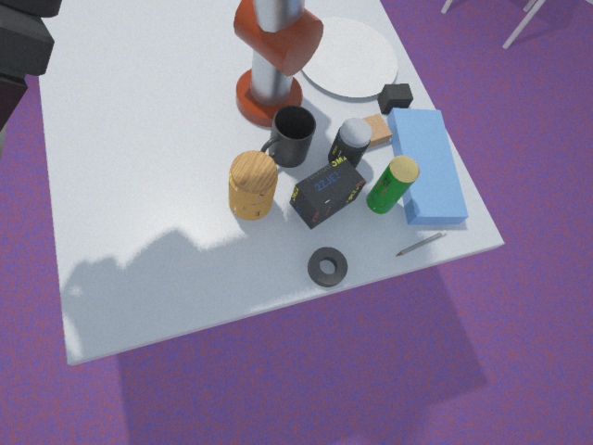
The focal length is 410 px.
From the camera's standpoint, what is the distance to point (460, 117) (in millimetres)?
1921

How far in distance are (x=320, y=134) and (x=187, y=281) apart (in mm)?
400

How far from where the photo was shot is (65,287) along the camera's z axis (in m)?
0.647

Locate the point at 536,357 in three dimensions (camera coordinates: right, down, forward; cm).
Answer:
(88.6, 49.7, 150.1)

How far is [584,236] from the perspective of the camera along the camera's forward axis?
1.757m

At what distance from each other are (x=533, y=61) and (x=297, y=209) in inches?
81.36

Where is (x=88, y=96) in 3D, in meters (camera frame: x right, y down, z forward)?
(-0.406, -0.245, 0.795)

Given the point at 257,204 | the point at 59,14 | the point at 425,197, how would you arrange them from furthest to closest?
the point at 59,14
the point at 425,197
the point at 257,204

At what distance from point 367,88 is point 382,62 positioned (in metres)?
0.096

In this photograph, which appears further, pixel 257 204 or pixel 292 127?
pixel 292 127

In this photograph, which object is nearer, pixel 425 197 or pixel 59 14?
pixel 425 197

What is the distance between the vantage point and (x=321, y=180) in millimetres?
718

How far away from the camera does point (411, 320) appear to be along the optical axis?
1.480 meters

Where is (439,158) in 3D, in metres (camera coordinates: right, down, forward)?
(0.290, -0.131, 0.826)

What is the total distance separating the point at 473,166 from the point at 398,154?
3.764 feet

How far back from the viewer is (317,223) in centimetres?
74.9

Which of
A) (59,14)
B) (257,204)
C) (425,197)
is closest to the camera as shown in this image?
(257,204)

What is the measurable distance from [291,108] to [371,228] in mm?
271

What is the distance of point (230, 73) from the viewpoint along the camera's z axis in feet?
2.870

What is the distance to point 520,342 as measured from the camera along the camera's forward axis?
151.3 centimetres

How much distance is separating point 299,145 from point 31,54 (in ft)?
1.553

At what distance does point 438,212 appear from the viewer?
0.772m
